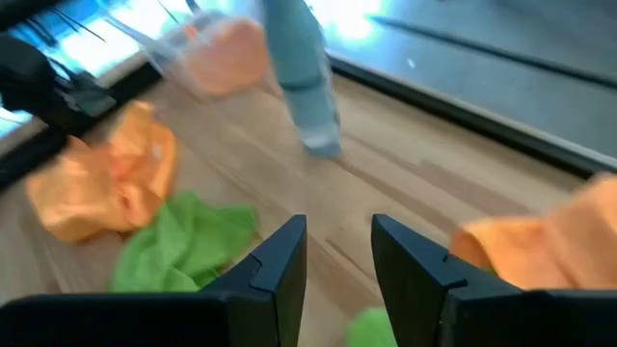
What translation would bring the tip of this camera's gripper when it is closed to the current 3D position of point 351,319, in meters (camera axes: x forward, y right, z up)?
(0.201, 0.026, -0.126)

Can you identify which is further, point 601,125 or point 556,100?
point 556,100

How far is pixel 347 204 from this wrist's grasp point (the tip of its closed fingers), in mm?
278

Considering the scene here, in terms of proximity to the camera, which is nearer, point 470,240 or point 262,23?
point 262,23

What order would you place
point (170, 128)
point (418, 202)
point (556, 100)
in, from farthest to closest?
1. point (556, 100)
2. point (170, 128)
3. point (418, 202)

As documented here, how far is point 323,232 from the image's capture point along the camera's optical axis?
369 mm

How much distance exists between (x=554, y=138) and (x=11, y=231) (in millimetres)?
771

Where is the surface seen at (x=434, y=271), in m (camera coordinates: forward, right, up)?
(0.066, 0.025, -0.020)

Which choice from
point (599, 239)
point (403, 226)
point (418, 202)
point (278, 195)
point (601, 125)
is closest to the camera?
point (403, 226)

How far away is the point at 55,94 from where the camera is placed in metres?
0.525

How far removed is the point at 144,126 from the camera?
537mm

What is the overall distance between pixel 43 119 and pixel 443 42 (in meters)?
1.968

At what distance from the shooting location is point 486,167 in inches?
14.77

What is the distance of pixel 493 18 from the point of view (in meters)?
1.920

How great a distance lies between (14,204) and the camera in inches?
20.02

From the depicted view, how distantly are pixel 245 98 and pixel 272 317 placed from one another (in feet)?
1.726

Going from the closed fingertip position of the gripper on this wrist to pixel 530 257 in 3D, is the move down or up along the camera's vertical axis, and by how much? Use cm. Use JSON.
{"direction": "down", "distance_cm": 5.8}

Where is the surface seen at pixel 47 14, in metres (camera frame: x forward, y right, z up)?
(0.760, -0.653, 0.390)

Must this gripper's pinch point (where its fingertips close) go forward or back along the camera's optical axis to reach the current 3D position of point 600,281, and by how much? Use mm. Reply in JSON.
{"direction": "forward", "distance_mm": 130}

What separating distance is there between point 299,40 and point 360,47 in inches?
75.13

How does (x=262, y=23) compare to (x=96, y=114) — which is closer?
(x=262, y=23)

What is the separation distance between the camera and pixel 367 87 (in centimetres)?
49.8

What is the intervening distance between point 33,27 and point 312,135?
82.8cm

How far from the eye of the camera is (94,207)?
17.04 inches

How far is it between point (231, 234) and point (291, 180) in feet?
0.341

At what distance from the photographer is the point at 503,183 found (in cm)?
35.9

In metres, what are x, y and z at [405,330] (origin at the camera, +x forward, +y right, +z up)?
(0.078, 0.023, -0.039)
